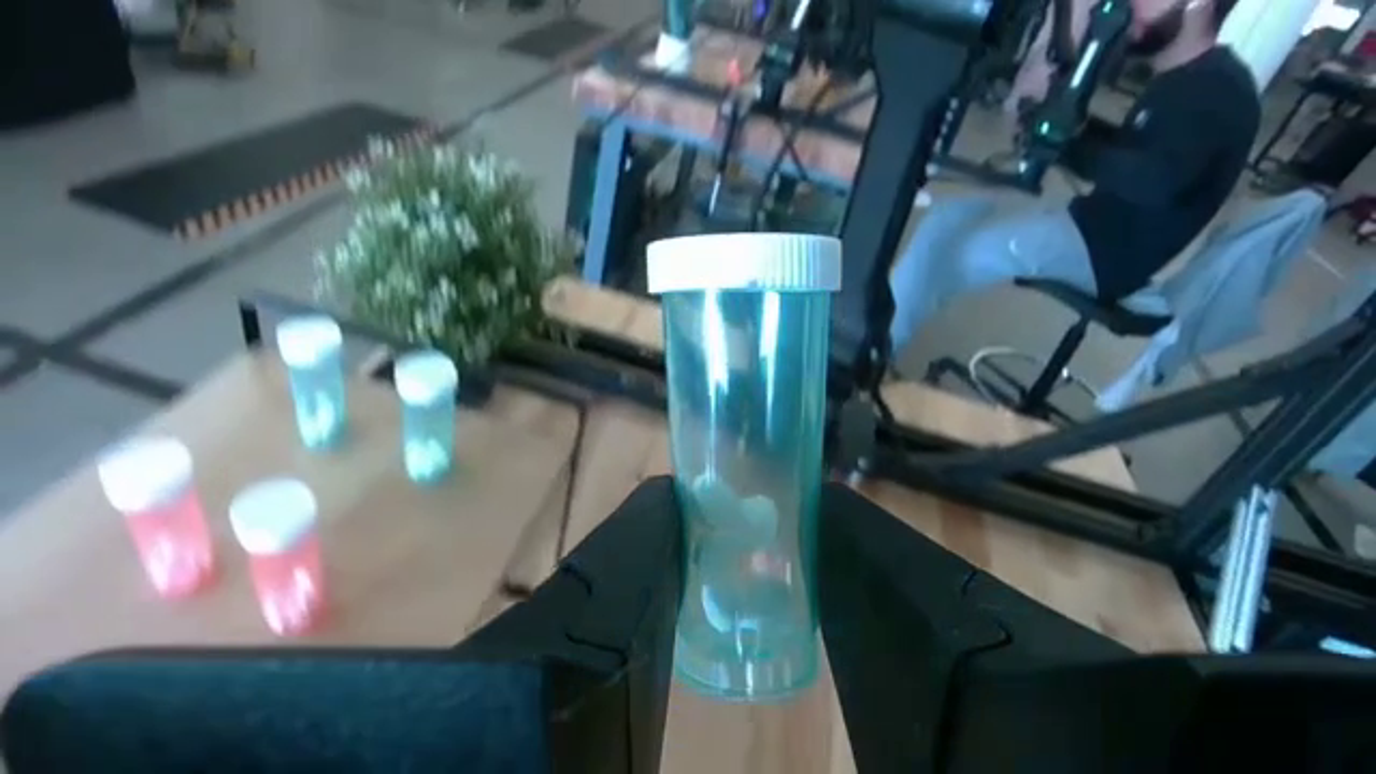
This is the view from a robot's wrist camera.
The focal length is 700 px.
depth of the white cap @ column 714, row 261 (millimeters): 93
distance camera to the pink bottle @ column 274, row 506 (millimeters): 247
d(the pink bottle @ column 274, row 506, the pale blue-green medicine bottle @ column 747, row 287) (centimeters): 22.7
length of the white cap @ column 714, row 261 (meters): 0.027
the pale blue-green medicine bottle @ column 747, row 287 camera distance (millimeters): 93
